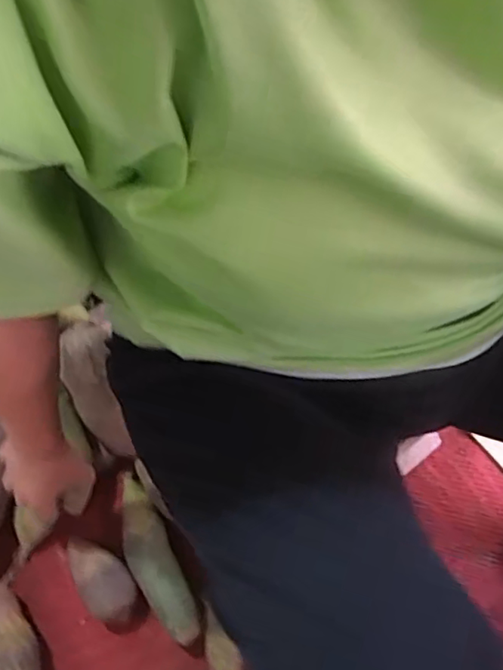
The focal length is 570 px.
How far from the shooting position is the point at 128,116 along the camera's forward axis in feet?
0.660

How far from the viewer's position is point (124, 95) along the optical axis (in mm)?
197

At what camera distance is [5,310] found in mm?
300

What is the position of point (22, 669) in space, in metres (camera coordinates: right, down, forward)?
(-0.237, 0.349, 0.528)

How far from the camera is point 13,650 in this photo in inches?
21.39

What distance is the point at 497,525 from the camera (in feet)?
2.094

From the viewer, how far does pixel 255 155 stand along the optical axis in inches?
8.29

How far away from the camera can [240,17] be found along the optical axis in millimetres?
179

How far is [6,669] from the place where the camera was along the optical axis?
1.716ft

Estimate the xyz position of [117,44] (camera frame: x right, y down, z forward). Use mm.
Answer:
(-39, -80, 189)

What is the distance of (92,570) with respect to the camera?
588mm
